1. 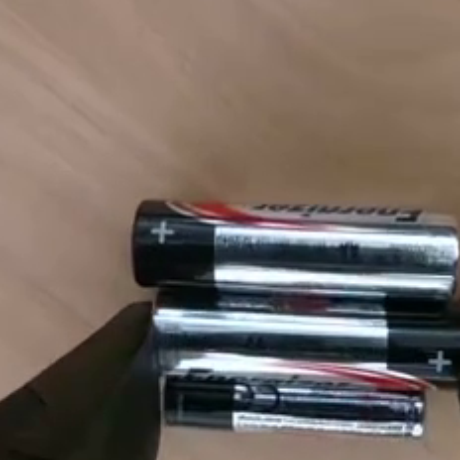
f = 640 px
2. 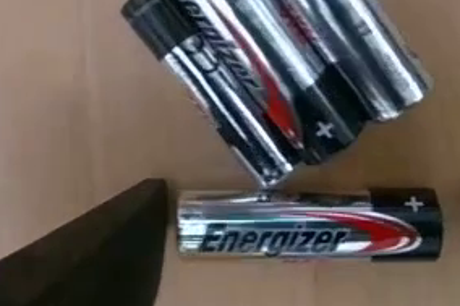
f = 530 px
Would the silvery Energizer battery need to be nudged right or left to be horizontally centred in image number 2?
Left
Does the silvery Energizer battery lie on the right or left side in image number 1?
Right
